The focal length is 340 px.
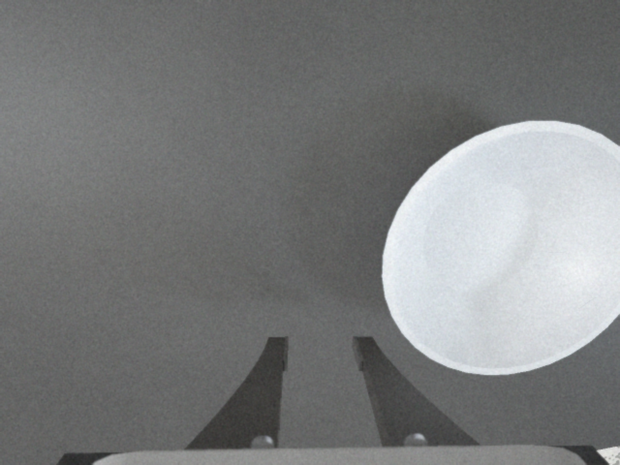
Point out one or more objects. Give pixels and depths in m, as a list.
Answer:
- bowl (509,249): 0.146 m

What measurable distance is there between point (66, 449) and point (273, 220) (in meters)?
0.164

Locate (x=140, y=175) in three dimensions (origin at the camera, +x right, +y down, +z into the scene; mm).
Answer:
(-68, -23, 137)

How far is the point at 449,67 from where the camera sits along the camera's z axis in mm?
128

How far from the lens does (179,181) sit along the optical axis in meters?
0.138

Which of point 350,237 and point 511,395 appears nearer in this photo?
point 350,237

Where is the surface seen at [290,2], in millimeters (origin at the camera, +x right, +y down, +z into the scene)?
(-7, -81, 121)

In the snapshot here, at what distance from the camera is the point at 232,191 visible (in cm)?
14.0

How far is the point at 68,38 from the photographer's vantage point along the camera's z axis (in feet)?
0.402

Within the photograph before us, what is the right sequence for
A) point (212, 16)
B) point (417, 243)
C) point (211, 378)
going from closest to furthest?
point (212, 16) < point (417, 243) < point (211, 378)

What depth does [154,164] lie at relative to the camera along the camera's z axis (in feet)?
0.446

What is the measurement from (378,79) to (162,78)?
3.16 inches

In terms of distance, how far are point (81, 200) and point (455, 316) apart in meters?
0.163

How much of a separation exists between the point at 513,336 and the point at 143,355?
0.538ft

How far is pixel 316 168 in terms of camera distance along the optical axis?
0.138m

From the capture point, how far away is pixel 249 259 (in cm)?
14.9

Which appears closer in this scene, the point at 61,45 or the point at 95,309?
the point at 61,45

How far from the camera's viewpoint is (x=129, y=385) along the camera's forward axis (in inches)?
6.54
